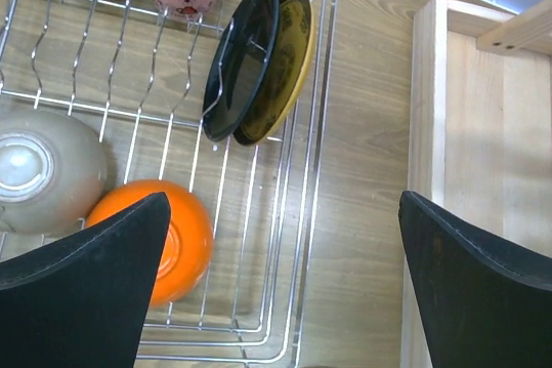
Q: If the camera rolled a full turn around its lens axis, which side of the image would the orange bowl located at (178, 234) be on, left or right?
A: left
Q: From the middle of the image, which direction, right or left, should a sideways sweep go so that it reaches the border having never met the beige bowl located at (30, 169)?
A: right
